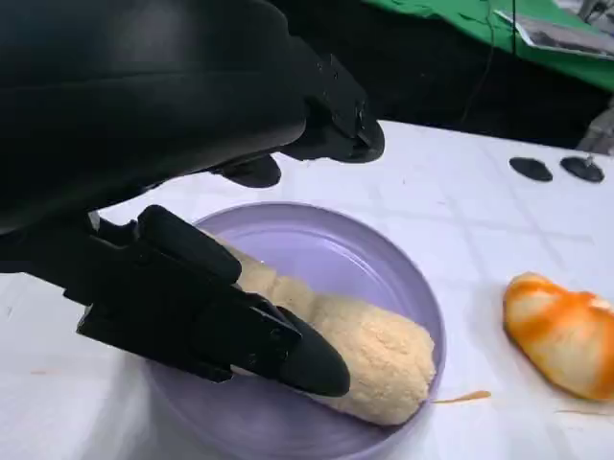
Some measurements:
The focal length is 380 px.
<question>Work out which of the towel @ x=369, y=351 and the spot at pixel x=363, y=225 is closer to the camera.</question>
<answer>That's the towel @ x=369, y=351.</answer>
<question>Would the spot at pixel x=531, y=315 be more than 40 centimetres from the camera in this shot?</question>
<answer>no</answer>
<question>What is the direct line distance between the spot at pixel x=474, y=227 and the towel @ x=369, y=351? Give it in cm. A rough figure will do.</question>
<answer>Looks like 25 centimetres.</answer>
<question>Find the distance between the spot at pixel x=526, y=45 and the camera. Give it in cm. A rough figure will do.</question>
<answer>The spot at pixel x=526, y=45 sits about 69 centimetres away.</answer>
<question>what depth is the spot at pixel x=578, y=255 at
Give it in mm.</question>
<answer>The camera is 377 millimetres from the spot at pixel x=578, y=255.</answer>
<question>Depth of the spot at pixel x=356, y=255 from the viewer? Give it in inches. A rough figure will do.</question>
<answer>It's 12 inches away.</answer>
